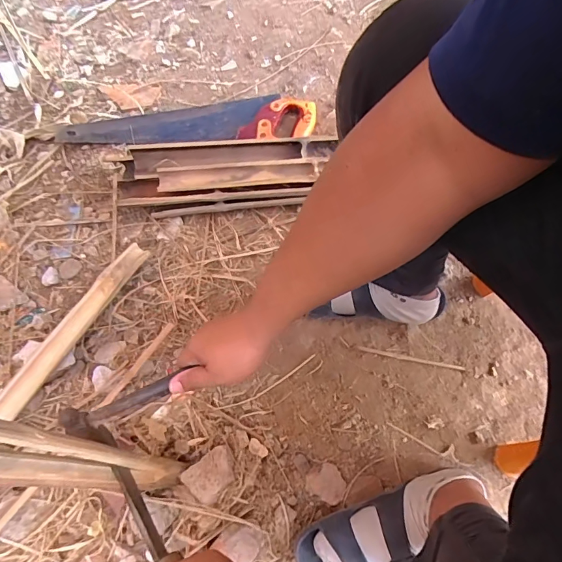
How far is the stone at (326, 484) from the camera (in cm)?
58.0
